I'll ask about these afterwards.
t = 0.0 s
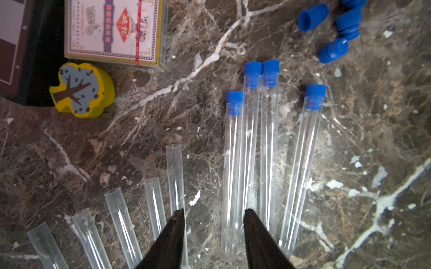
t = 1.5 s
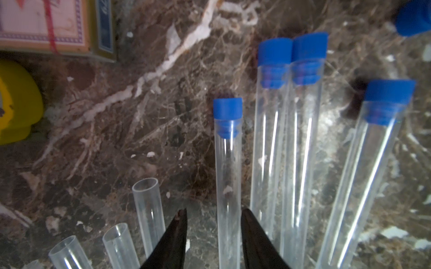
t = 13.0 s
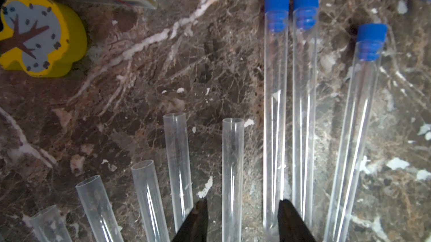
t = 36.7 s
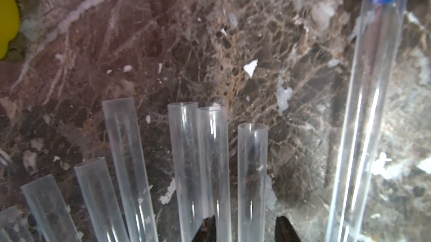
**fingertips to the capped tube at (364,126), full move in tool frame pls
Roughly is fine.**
Move the gripper 6 cm right, 4 cm up and 2 cm forward.

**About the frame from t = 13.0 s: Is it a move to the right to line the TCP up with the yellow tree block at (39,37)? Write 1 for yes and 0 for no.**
0

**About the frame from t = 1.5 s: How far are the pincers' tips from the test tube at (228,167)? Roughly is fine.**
Around 3 cm, I'd say.

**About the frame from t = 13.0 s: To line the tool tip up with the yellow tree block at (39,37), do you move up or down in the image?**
Up, toward the yellow tree block at (39,37).

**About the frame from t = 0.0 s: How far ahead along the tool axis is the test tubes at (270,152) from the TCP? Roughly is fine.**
Something like 7 cm.

